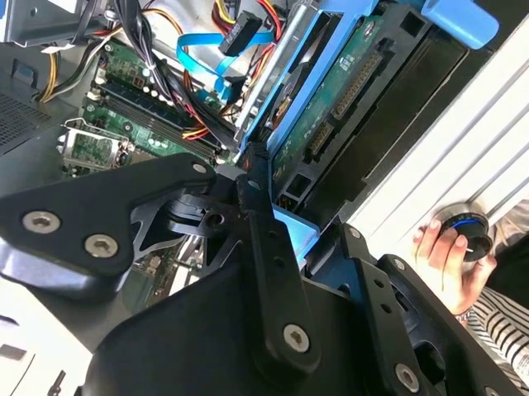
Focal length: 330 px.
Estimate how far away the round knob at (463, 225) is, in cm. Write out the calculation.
Real size ≈ 7.4 cm
Edge pixels: (447, 207), (488, 252)
Apparent size = √((488 - 447)² + (252 - 207)²) = 61 px
Depth = focal length × real size / apparent size = 330 × 7.4 / 61 = 40.0 cm
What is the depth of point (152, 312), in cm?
6.2
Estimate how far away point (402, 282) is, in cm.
10.9
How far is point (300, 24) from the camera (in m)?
0.199
